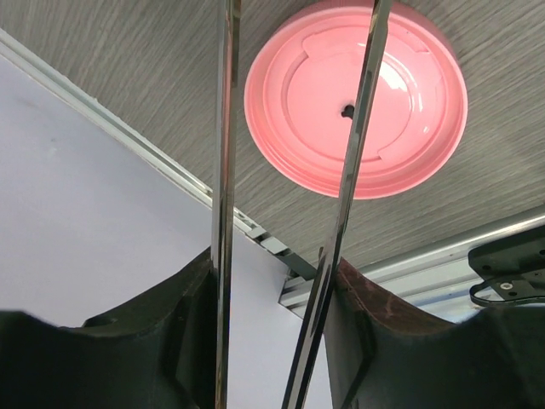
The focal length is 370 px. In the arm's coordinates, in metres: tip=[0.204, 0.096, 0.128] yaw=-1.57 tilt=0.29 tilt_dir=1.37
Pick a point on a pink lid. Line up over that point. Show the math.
Pink lid: at (301, 87)
Where the gripper would land: (325, 108)
Gap right in the picture: about -0.016 m
Gap up in the picture: about 0.011 m
Picture right, in the arm's axes = (cos(yaw), sin(yaw)) = (cos(-1.57), sin(-1.57)) = (0.001, -1.000)
Picture up, in the arm's axes = (-sin(yaw), cos(yaw)) = (1.000, 0.001)
Move = gap right * picture right + gap up * picture up = -0.016 * (0.001, -1.000) + 0.011 * (1.000, 0.001) = (0.011, 0.016) m
New position = tip + move = (0.204, 0.096) + (0.011, 0.016) = (0.215, 0.112) m
Distance to move = sqrt(0.011^2 + 0.016^2) = 0.019 m
Lined up already (within 0.02 m)? 0.019 < 0.02, so yes
